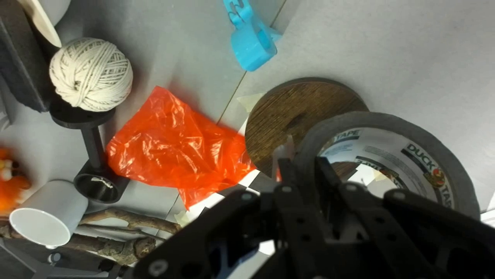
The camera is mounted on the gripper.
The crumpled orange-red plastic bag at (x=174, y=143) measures 7.1 inches across.
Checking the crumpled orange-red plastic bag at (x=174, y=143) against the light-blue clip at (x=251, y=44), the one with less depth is the light-blue clip.
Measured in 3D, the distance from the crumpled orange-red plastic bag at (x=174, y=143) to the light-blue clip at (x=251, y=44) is 8.5 inches.
